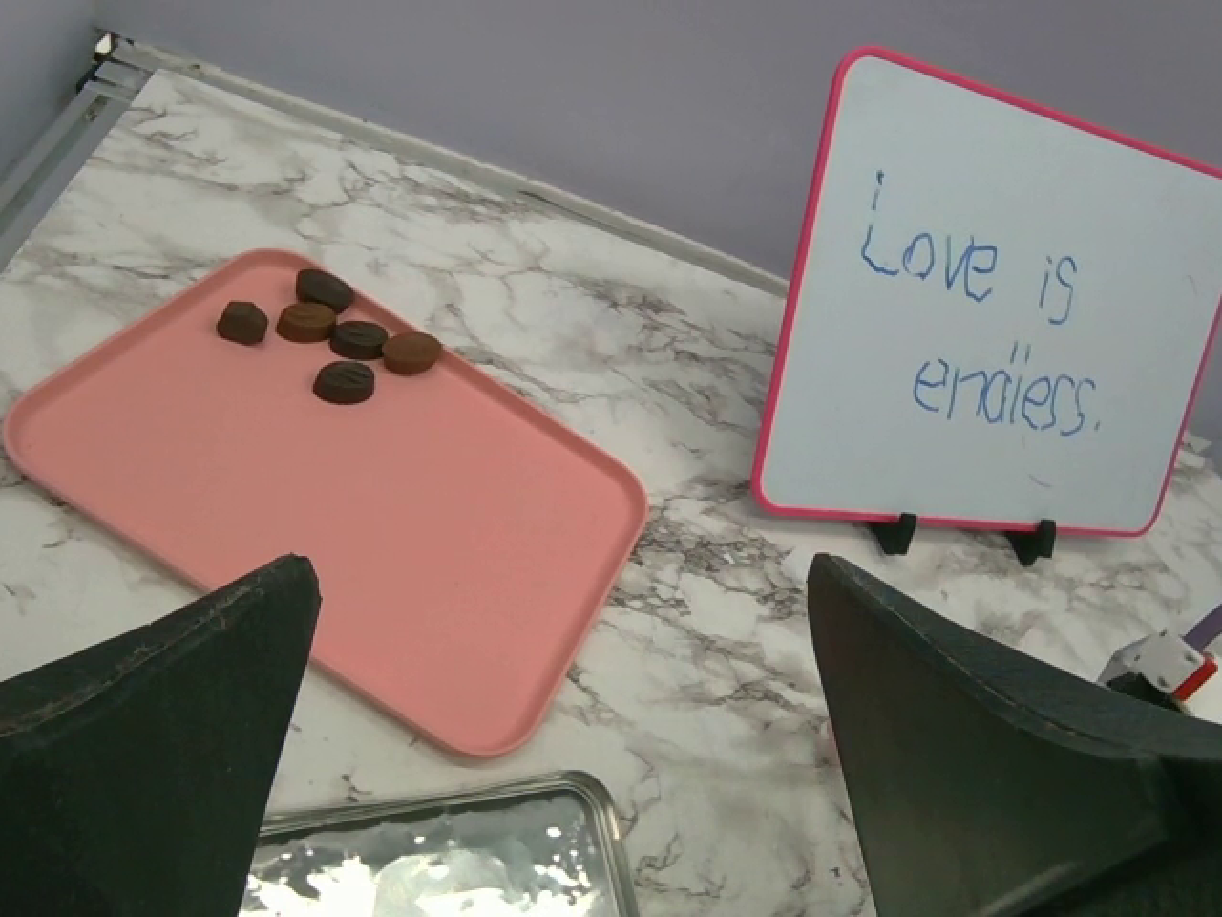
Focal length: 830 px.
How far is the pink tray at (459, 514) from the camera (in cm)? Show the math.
Real size: about 31.0 cm
Opposite edges: (117, 334), (583, 637)
Apparent size = sqrt((583 - 117)^2 + (637 - 334)^2) = 556 px
Distance = focal length * real size / apparent size = 830 * 31.0 / 556 = 46.3 cm
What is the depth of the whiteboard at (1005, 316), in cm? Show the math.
Real size: about 29.5 cm
Opposite edges: (961, 524), (1049, 113)
Apparent size = sqrt((1049 - 961)^2 + (524 - 113)^2) = 420 px
Distance = focal length * real size / apparent size = 830 * 29.5 / 420 = 58.3 cm
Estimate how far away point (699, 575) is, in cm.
53.0
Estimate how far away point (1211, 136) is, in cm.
67.6
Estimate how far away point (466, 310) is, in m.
0.59
